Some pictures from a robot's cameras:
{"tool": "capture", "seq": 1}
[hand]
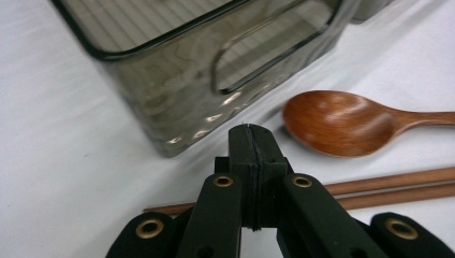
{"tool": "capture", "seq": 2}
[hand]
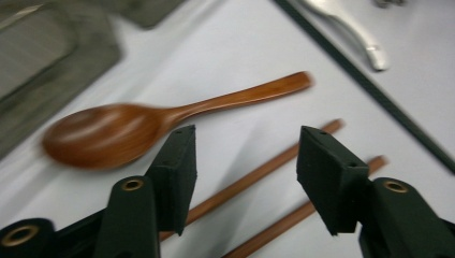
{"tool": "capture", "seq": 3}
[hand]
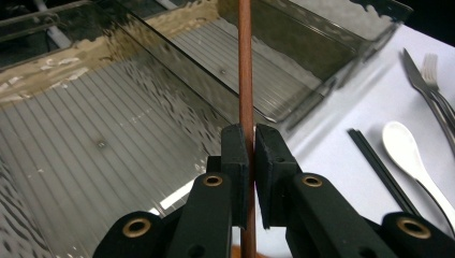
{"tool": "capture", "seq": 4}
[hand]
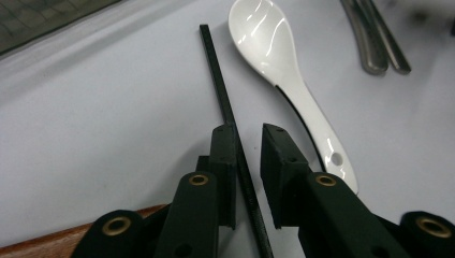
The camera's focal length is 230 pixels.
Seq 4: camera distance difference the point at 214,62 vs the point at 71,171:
39mm
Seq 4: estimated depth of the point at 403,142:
137mm
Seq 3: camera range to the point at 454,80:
367mm
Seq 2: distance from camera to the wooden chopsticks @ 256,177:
146mm
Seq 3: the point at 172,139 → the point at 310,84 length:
204mm
